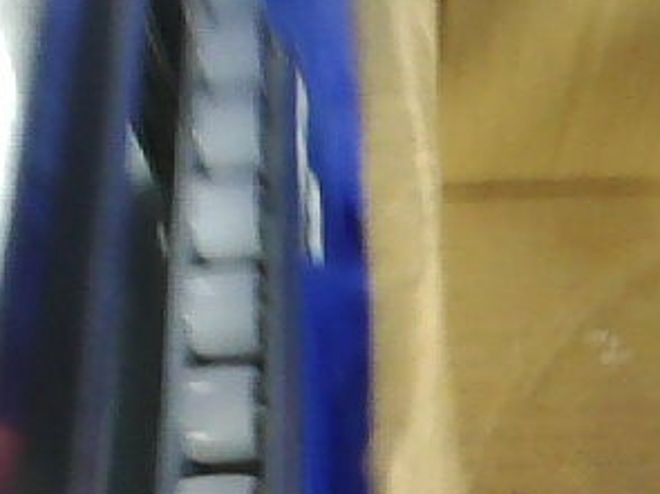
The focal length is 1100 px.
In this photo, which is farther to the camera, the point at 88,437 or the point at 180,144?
the point at 180,144

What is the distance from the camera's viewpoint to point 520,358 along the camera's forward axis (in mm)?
335

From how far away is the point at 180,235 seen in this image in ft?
1.25

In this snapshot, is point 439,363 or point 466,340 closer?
point 439,363

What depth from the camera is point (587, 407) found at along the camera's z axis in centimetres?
32.4

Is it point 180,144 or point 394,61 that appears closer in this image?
point 394,61

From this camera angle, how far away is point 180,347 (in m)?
0.36

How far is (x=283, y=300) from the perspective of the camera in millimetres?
358

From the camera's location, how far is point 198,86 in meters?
0.41

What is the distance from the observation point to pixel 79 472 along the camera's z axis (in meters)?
0.32

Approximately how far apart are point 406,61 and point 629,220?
9.31 inches

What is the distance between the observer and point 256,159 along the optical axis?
39.0cm

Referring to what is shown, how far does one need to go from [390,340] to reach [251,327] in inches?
9.49

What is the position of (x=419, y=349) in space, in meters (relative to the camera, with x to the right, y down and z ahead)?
(0.009, 0.011, 0.114)

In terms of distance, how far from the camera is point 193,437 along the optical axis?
33.8cm

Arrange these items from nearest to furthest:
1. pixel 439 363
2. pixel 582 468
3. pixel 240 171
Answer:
pixel 439 363 < pixel 582 468 < pixel 240 171

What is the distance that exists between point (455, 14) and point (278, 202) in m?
0.11

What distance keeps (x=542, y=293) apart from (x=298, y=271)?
0.08 meters

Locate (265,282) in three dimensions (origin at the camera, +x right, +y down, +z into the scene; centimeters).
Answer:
(-2.1, 1.2, 36.3)

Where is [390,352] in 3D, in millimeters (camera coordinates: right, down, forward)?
(6, 11, 116)

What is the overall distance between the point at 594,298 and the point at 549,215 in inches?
1.25

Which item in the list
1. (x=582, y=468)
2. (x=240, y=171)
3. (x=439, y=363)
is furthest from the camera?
(x=240, y=171)

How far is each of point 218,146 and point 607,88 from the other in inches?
5.73
